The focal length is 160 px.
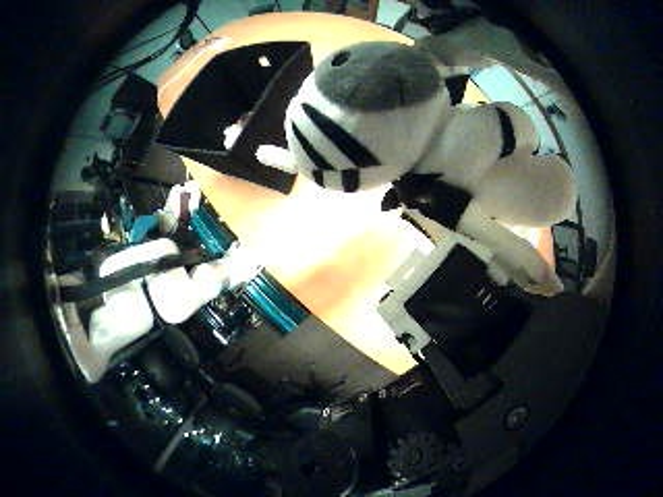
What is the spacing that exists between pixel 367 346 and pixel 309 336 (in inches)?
39.32

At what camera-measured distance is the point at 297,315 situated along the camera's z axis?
0.532 meters

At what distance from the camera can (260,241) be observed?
0.477m

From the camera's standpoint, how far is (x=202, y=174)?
0.467m

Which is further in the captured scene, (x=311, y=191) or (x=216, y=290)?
(x=311, y=191)

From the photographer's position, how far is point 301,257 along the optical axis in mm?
475

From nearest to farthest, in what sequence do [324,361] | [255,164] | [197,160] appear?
[255,164], [197,160], [324,361]

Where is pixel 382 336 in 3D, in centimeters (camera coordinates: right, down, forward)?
(18.9, 32.8, 48.2)

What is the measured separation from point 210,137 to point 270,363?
1.903 meters

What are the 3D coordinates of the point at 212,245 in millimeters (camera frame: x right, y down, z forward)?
(-454, 7, 521)

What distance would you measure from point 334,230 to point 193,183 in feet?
4.261

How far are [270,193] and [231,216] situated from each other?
16.2 centimetres

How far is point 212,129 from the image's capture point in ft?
1.051

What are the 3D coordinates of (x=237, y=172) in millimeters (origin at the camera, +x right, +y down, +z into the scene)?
(-229, -178, 335)

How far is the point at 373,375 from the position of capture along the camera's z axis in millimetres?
1304

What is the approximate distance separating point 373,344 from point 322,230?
442 mm

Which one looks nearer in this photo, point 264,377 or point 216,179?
point 216,179

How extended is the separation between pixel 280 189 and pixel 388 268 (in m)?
0.394

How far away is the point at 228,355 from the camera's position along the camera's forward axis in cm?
135.2

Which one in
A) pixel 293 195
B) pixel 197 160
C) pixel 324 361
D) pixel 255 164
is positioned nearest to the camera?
pixel 255 164

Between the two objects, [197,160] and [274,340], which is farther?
[274,340]

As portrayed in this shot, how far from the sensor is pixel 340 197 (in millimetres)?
456

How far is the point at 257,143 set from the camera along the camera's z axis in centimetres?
21.7
